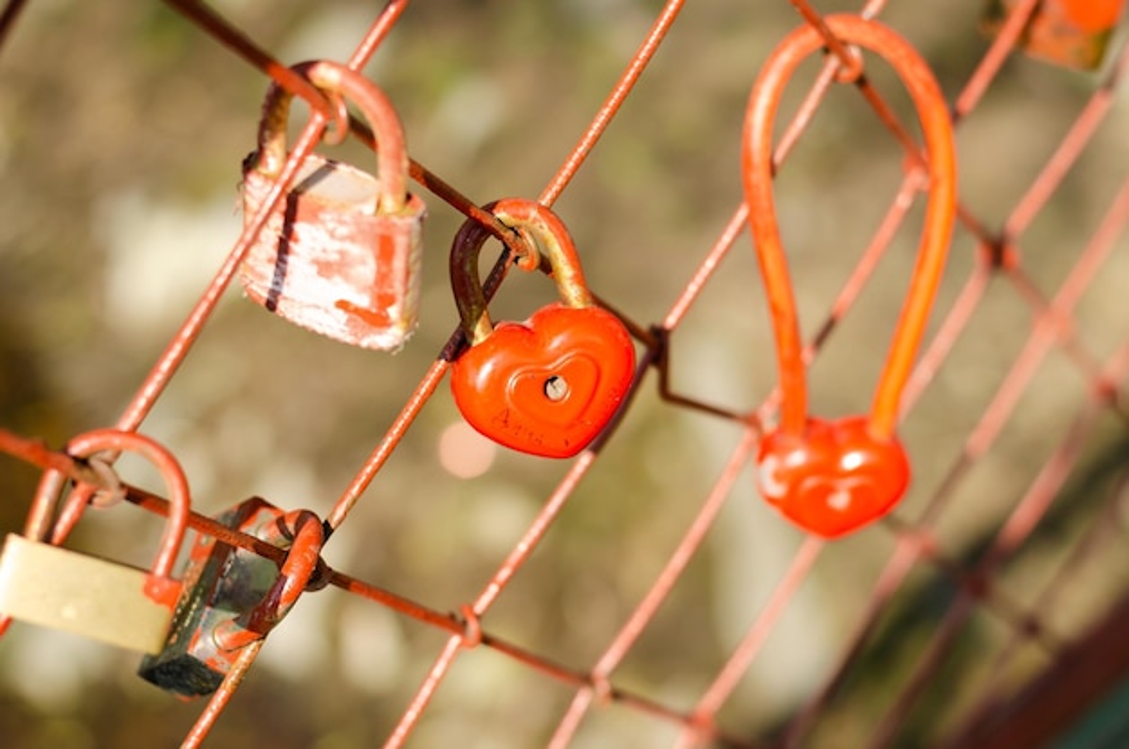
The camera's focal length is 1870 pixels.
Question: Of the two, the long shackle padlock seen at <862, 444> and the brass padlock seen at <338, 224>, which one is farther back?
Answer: The long shackle padlock

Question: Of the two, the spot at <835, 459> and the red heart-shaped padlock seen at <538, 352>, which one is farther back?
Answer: The spot at <835, 459>

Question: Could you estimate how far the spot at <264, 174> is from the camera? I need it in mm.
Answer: Approximately 419 millimeters

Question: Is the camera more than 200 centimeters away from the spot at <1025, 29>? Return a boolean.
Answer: False

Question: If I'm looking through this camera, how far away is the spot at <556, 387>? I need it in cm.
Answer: Approximately 46.9 centimeters

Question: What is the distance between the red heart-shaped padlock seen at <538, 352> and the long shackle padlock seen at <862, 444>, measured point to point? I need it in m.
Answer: Approximately 0.144 meters

